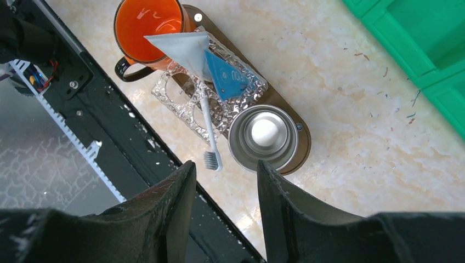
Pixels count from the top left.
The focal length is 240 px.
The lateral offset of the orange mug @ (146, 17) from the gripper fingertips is 0.110 meters to the left.
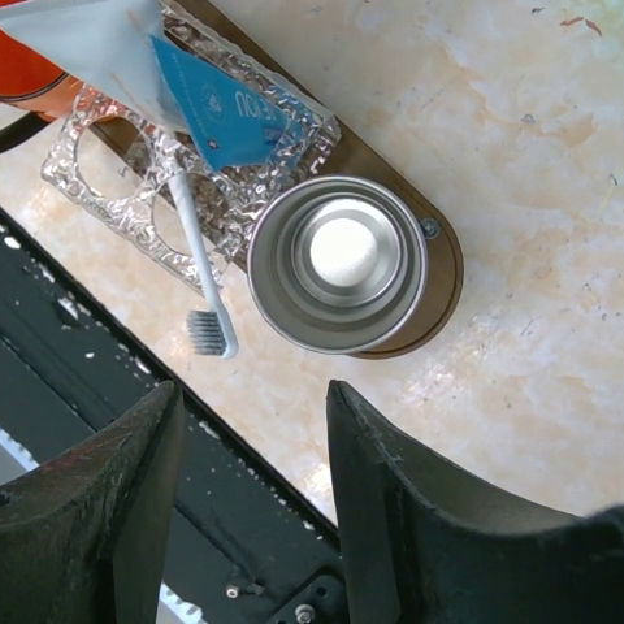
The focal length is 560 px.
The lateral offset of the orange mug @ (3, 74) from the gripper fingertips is 0.122 meters to the left.
